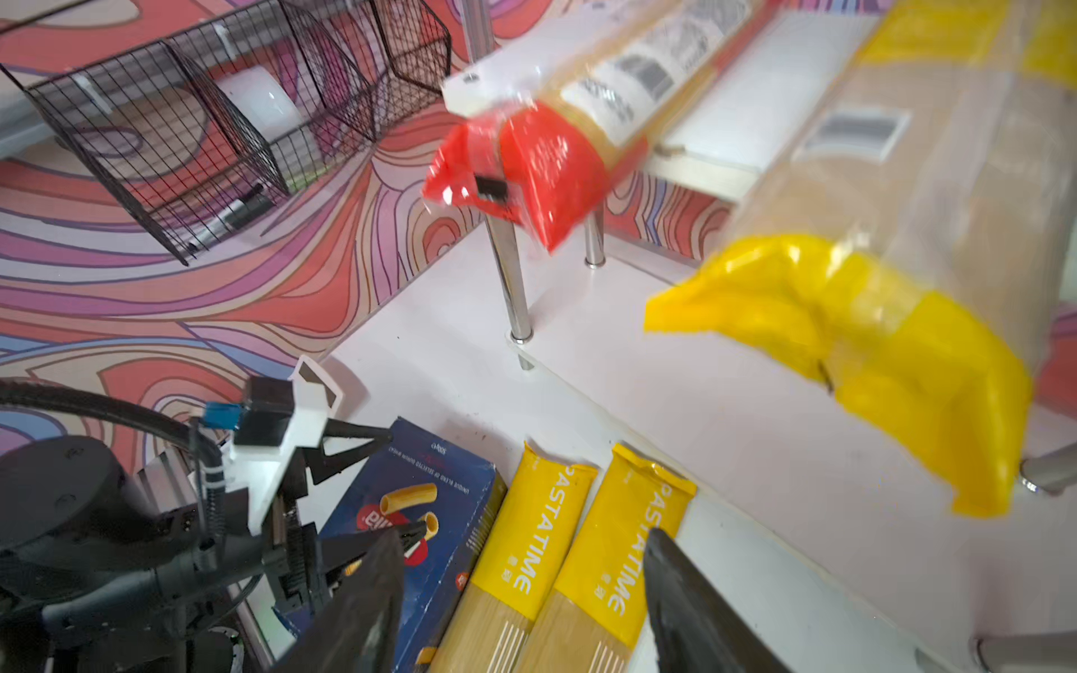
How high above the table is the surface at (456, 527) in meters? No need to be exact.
0.07 metres
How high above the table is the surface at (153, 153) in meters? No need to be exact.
0.30 metres
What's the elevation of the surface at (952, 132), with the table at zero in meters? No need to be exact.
0.38 metres
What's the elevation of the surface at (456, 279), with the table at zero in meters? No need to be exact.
0.00 metres
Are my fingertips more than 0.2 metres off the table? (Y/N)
Y
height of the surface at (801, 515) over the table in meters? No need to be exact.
0.07 metres
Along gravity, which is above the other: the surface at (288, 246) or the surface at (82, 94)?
the surface at (82, 94)
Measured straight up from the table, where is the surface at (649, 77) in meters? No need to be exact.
0.37 metres
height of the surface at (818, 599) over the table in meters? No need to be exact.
0.00 metres
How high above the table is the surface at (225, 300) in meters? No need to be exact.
0.12 metres
